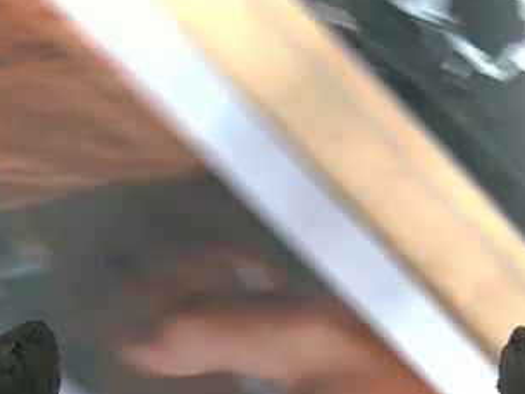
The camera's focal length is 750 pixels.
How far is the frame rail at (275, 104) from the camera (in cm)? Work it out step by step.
True size ≈ 4.2 cm
Edge pixels: (212, 167), (338, 43)
Apparent size = sqrt((338 - 212)^2 + (167 - 43)^2) = 177 px
Distance from the camera = focal length * true size / apparent size = 750 * 4.2 / 177 = 17.8 cm
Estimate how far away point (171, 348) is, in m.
0.207
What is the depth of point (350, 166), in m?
0.178
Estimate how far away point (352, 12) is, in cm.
16.8
